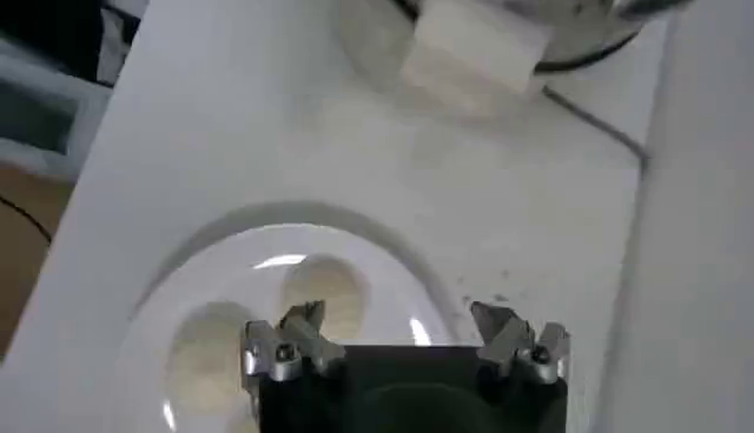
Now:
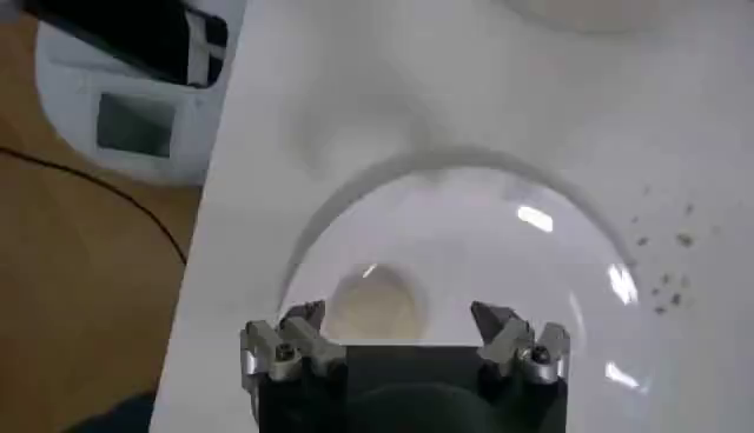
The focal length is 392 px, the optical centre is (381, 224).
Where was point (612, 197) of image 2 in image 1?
[445, 258]
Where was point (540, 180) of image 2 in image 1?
[385, 238]
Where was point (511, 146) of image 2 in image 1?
[364, 206]
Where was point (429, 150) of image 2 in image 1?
[289, 202]
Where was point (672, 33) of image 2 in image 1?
[509, 126]
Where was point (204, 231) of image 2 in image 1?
[57, 257]
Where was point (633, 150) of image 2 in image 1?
[467, 219]
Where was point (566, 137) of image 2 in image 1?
[412, 203]
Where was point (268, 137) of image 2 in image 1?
[135, 173]
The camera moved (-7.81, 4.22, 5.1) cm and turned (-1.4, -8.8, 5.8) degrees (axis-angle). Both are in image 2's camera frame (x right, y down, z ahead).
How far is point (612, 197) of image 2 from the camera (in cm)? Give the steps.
In image 1: (445, 258)
Lens distortion: small
With the camera's turn undone = (445, 258) rotated by (1.4, 8.8, -5.8) degrees = (511, 239)
Shift in x = 511 - 612 = -101 px
Pixels from centre = 511 - 381 = 130 px
Depth = (focal length * move right - pixels from centre * move ahead) / shift = (392 * (-7.81) - 130 * 5.1) / (-101) = (-3061.52 - 663) / (-101) = -3724.52 / (-101) = 36.9 cm
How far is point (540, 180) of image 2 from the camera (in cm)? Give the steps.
In image 1: (385, 238)
Lens distortion: small
With the camera's turn undone = (385, 238) rotated by (1.4, 8.8, -5.8) degrees = (447, 225)
Shift in x = 447 - 540 = -93 px
Pixels from centre = 447 - 381 = 66 px
Depth = (focal length * move right - pixels from centre * move ahead) / shift = (392 * (-7.81) - 66 * 5.1) / (-93) = (-3061.52 - 336.6) / (-93) = -3398.12 / (-93) = 36.5 cm
